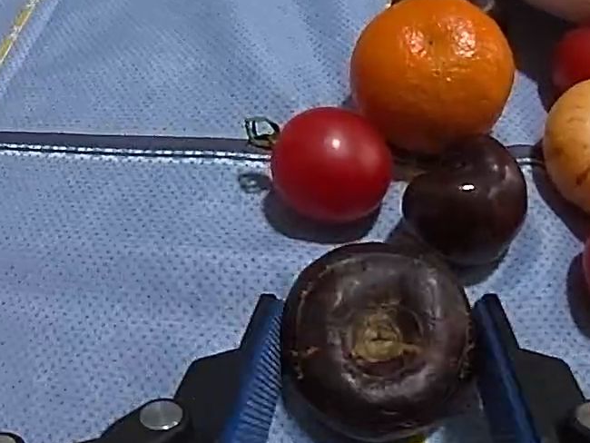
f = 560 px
<question>I'd like to know which is nearer the camera: the blue cloth seen at (19, 200) or the dark fruit seen at (377, 319).
a: the blue cloth b: the dark fruit</question>
<answer>b</answer>
<question>How wide do my fingers need to spread to hold the dark fruit seen at (377, 319)?
a: 38 millimetres b: 75 millimetres</question>
<answer>a</answer>
